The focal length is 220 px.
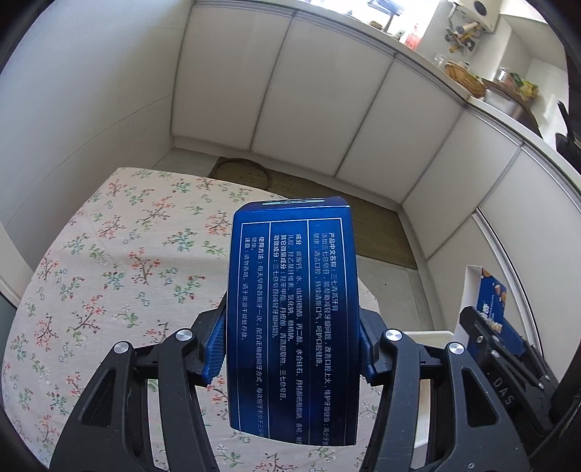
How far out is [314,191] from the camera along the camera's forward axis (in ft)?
3.309

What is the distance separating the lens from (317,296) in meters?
0.088

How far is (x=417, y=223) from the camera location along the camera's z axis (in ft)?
3.019

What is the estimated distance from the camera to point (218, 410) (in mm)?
192

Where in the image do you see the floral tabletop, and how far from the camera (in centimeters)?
[109,261], 25.5 centimeters

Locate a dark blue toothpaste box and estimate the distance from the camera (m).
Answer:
[292,316], 0.087 m

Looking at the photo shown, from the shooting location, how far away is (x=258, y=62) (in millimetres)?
635

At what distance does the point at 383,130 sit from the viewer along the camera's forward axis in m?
0.804

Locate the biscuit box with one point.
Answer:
(490, 298)

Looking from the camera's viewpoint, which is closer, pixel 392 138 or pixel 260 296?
pixel 260 296

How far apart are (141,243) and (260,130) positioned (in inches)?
28.58

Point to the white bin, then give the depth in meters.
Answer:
[429, 336], 0.354 meters

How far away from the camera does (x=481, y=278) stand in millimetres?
144

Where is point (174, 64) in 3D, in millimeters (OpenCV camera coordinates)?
(-452, -669, 585)

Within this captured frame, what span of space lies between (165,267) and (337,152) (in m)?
0.832

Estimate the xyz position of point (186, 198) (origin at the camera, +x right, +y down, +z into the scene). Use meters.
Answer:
(-0.192, -0.072, 0.377)

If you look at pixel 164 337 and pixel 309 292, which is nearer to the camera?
pixel 309 292

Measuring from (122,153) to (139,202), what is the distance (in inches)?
15.69

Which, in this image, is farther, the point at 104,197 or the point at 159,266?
the point at 104,197

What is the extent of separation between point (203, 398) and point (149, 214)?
30.0cm

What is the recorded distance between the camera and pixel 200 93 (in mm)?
718
